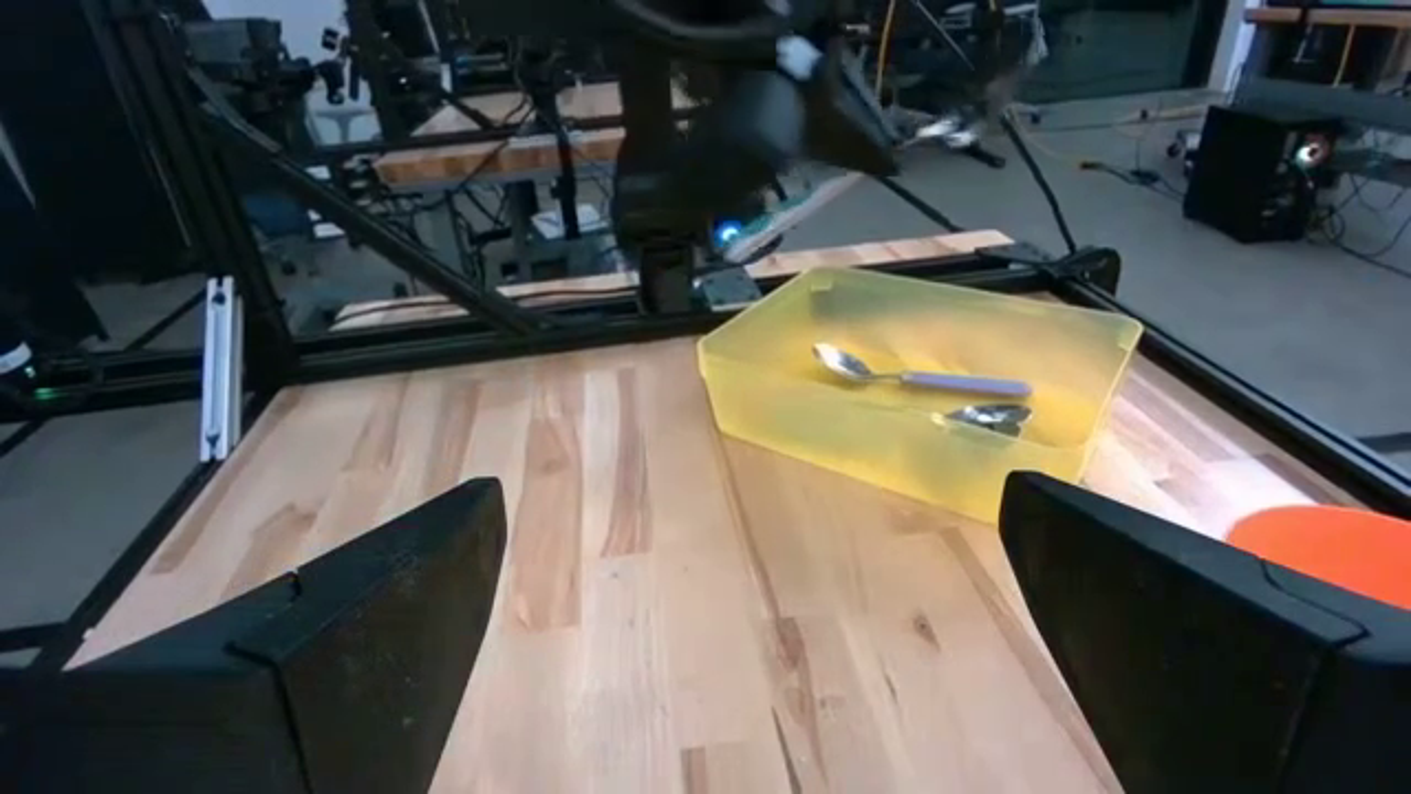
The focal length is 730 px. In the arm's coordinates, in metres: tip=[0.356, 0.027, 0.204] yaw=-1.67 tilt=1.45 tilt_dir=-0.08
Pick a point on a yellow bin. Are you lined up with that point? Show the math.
Yellow bin: at (874, 431)
Going straight down, the gripper lands: below the picture
Error right in the picture ≈ 0.072 m
Error up in the picture ≈ 0.287 m
Picture right, in the arm's axes = (cos(yaw), sin(yaw)) = (cos(-1.67), sin(-1.67)) = (-0.099, -0.995)
Picture up, in the arm's axes = (-sin(yaw), cos(yaw)) = (0.995, -0.099)
Move = error right × picture right + error up × picture up = 0.072 × (-0.099, -0.995) + 0.287 × (0.995, -0.099) = (0.278, -0.100) m
New position = tip + move = (0.356, 0.027) + (0.278, -0.100) = (0.634, -0.073) m
Length of the move = √(0.278² + (-0.100)²) = 0.295 m
Lined up (within 0.02 m)? 0.295 ≥ 0.02, so no
